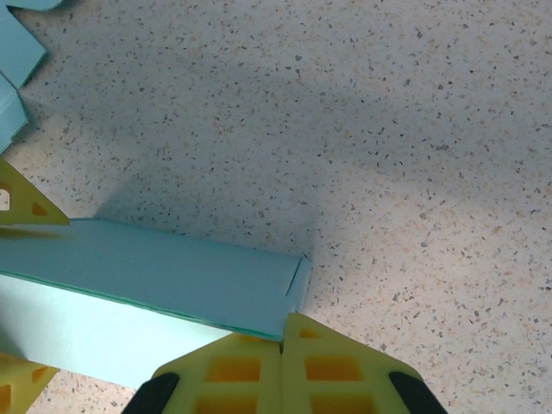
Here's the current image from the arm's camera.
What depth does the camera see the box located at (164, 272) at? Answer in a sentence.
The box located at (164, 272) is at a depth of 0.120 m.

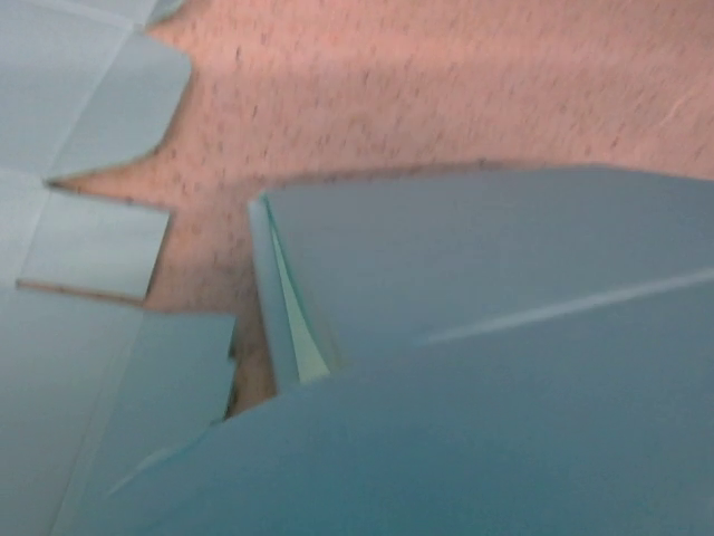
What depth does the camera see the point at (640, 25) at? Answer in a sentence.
The point at (640, 25) is at a depth of 0.324 m.

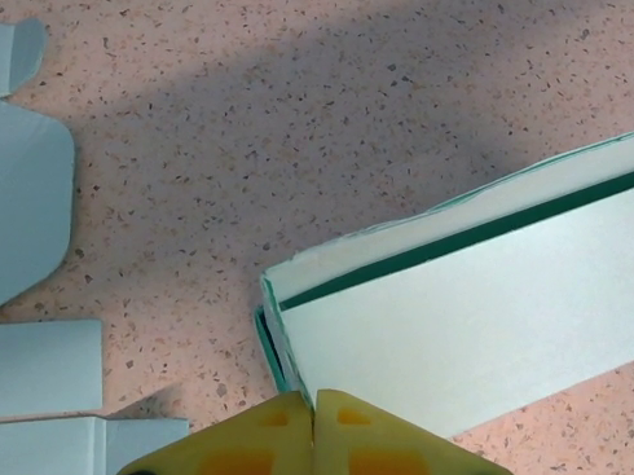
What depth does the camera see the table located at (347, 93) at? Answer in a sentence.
The table located at (347, 93) is at a depth of 0.244 m.

